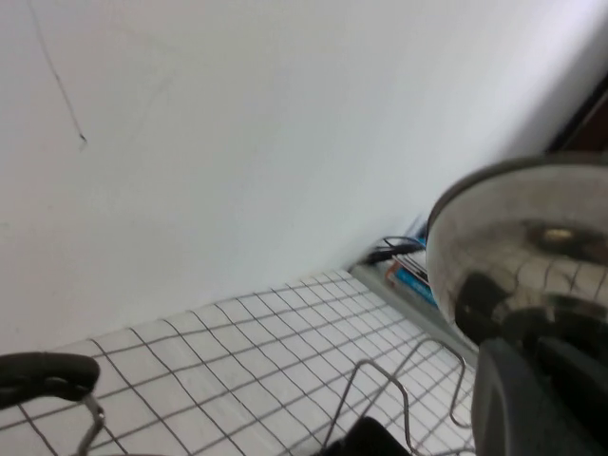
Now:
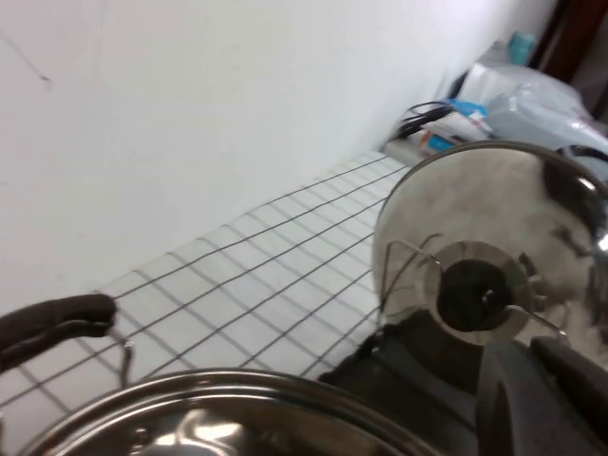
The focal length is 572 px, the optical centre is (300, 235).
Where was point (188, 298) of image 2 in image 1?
[138, 379]
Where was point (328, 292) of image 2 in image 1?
[278, 400]
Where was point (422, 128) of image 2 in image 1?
[391, 258]
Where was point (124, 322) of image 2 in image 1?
hidden
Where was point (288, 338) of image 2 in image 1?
[231, 441]
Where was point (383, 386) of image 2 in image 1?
out of view
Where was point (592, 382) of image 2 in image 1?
on the gripper
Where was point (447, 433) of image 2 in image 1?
out of view
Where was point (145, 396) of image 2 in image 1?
out of view
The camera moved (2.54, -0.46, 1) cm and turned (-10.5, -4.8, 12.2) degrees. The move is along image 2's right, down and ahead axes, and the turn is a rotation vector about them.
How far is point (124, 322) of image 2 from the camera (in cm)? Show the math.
In image 1: hidden, so can't triangulate
Depth by eye ≈ 50.9 cm
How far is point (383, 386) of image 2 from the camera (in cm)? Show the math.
In image 1: out of view, so can't triangulate
Depth by eye ≈ 51.9 cm
